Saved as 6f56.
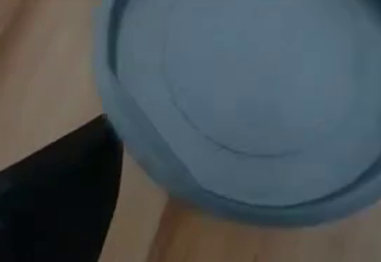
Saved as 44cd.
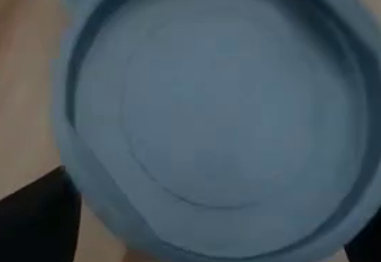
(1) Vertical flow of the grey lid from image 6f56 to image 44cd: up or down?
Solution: down
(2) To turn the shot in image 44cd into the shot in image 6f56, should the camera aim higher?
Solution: no
